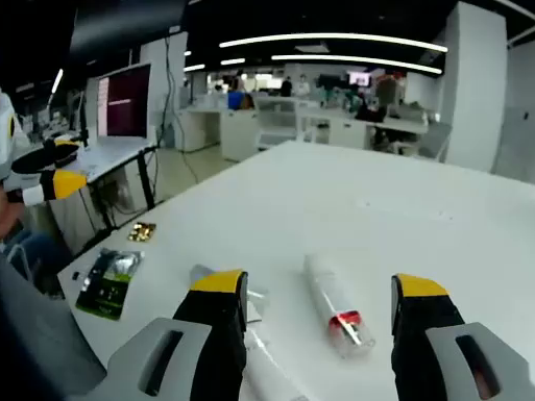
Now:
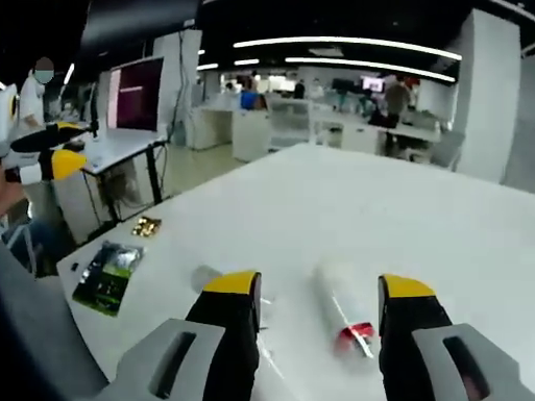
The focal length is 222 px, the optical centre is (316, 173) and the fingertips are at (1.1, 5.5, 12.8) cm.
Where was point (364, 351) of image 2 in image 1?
[352, 338]
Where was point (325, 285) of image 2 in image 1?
[315, 278]
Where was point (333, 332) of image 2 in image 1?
[324, 321]
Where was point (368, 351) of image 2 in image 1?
[356, 338]
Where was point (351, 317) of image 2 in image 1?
[339, 306]
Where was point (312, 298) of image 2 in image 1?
[304, 289]
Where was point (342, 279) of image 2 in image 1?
[331, 271]
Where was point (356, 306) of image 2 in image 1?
[344, 296]
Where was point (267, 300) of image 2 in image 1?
[259, 294]
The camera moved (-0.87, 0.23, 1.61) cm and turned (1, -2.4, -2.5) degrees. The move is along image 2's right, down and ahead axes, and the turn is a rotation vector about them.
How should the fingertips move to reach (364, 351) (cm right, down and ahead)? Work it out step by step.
In image 1: (352, 338)
Lens distortion: too large to triangulate
Depth: about 16.9 cm
Right of the camera: about 4.9 cm
Down from the camera: about 18.3 cm
From the fingertips = (right, down, depth) - fingertips = (4.9, 18.3, 16.9) - (1.1, 5.5, 12.8) = (3.8, 12.8, 4.1) cm
If I closed now, would that point be between the fingertips? no
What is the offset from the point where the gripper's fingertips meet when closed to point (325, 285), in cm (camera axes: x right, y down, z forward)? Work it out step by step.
In image 1: (315, 278)
Lens distortion: small
Without the rotation = (315, 278) rotated by (-1, 2.4, 2.5) degrees = (320, 283)
Disparity in x = 320 - 325 = -5 px, too small to triangulate
Depth: about 25.4 cm
Right of the camera: about 1.1 cm
Down from the camera: about 14.2 cm
From the fingertips = (right, down, depth) - fingertips = (1.1, 14.2, 25.4) - (1.1, 5.5, 12.8) = (0.0, 8.7, 12.6) cm
If I closed now, would that point be between the fingertips? no
